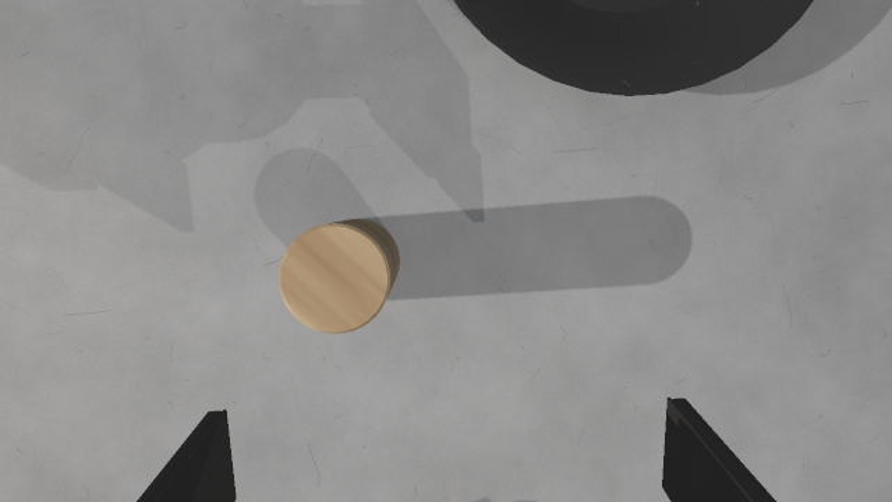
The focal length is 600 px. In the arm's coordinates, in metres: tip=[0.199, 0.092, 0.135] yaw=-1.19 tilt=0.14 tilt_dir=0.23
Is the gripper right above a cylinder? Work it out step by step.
Cylinder: at (339, 275)
Spot straight below the gripper: (438, 326)
Gap right in the picture ≈ -0.031 m
Gap up in the picture ≈ 0.030 m
Picture right, in the arm's axes = (cos(yaw), sin(yaw)) = (cos(-1.19), sin(-1.19)) = (0.372, -0.928)
Picture up, in the arm's axes = (-sin(yaw), cos(yaw)) = (0.928, 0.372)
Move = gap right × picture right + gap up × picture up = -0.031 × (0.372, -0.928) + 0.030 × (0.928, 0.372) = (0.016, 0.040) m
New position = tip + move = (0.199, 0.092) + (0.016, 0.040) = (0.215, 0.132) m
Distance to move = √(0.016² + 0.040²) = 0.043 m
Lined up (within 0.02 m)? 0.043 ≥ 0.02, so no
